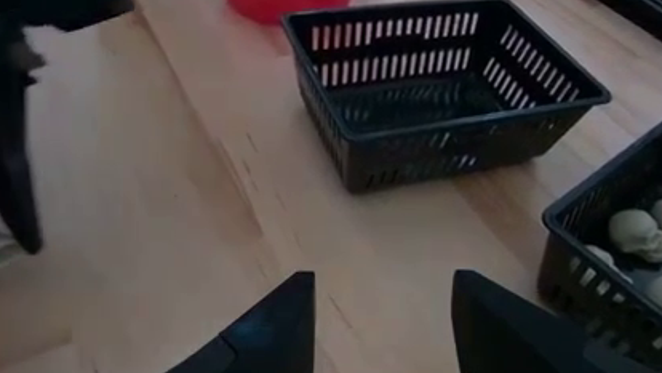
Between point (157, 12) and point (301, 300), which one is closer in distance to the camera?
point (301, 300)

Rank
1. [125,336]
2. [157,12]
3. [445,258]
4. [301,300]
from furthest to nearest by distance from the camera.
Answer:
[157,12]
[445,258]
[125,336]
[301,300]

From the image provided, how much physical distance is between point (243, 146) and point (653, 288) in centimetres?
22.0

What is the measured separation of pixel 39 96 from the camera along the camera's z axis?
0.309 metres

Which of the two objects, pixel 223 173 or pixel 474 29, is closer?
pixel 223 173

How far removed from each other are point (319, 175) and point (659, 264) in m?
0.184

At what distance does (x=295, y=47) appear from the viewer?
0.281 meters

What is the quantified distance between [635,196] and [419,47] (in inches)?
6.10

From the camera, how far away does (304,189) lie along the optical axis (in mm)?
280

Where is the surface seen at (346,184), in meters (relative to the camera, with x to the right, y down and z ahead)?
(0.008, -0.001, 0.276)

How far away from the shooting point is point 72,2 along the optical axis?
6.53 inches

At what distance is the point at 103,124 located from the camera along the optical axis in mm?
299

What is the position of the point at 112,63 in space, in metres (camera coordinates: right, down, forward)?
(-0.142, -0.080, 0.338)

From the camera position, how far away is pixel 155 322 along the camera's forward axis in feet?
0.719

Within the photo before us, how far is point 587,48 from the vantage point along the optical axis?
0.417 metres

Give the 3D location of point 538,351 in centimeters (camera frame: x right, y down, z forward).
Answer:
(2.8, 2.2, 6.9)

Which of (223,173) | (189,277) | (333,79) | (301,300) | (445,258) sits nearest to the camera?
(301,300)

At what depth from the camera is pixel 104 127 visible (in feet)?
0.974

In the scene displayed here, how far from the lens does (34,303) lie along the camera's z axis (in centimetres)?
21.9

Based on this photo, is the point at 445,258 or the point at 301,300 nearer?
the point at 301,300

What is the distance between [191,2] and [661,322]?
1.195 feet

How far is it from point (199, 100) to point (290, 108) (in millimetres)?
56
